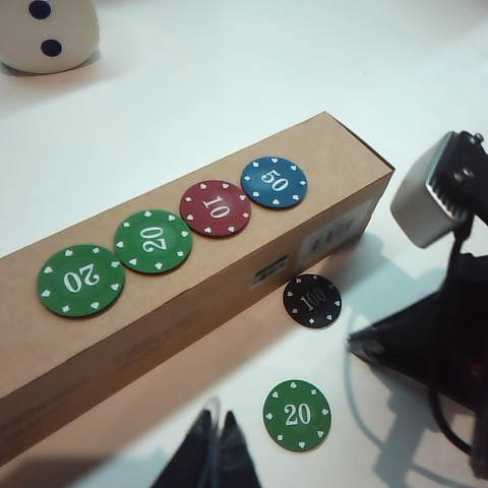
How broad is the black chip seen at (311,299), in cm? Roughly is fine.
~4 cm.

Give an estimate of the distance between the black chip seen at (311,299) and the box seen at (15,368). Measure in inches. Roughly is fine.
~7 in.

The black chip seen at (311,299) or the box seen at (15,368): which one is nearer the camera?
The box.

